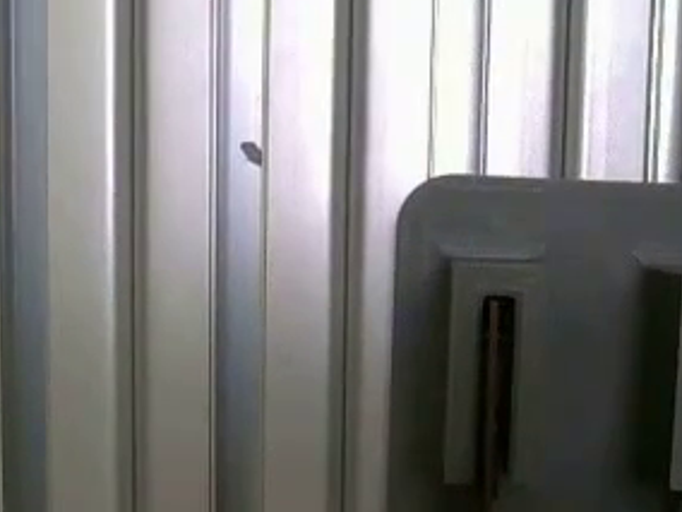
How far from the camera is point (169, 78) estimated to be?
17.9 centimetres

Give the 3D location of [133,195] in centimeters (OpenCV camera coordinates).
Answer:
(-3.8, -1.1, 18.1)

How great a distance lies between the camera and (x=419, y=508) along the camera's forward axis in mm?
169

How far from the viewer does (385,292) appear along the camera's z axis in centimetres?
17.7

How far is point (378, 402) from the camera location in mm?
177

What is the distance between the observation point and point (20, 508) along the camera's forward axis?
184 millimetres

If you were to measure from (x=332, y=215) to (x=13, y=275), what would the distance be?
6.1cm

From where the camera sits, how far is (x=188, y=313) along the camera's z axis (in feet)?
0.592

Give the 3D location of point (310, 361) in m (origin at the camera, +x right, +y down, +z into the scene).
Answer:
(-0.005, 0.020, 0.179)

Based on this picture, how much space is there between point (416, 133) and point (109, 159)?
0.057m

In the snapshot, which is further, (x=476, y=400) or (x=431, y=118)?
(x=431, y=118)

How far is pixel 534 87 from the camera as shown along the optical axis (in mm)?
175

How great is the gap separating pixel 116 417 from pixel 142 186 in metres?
0.043

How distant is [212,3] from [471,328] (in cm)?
7.8

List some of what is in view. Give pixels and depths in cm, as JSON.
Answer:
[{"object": "grey tray", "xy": [623, 236], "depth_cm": 16.4}]

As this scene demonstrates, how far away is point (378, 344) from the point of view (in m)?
0.177

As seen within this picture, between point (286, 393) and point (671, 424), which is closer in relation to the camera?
point (671, 424)
